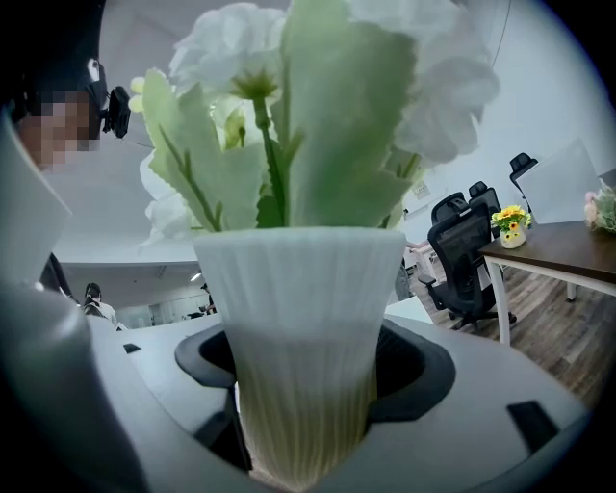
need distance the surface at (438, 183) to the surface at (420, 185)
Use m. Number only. 0.54
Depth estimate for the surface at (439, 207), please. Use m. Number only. 0.75
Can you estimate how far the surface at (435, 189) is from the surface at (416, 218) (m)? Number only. 1.04
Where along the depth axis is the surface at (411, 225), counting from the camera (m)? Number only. 3.69
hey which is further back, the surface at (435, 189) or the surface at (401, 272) surface at (435, 189)
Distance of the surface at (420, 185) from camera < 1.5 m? no
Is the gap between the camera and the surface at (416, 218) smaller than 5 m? yes
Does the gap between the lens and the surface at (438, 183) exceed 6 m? no
